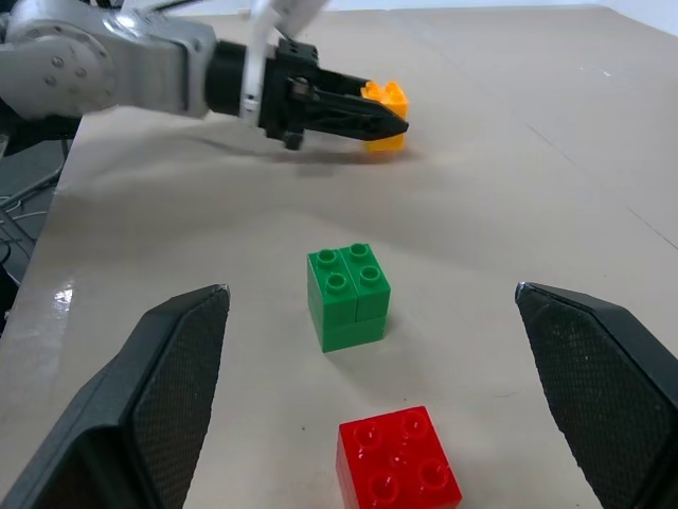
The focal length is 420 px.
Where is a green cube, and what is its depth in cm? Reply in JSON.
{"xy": [371, 283], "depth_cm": 17.9}
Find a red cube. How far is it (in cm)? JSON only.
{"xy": [392, 461], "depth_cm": 12.6}
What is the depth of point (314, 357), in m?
0.194
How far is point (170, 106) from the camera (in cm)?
26.8
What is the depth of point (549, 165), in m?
0.315
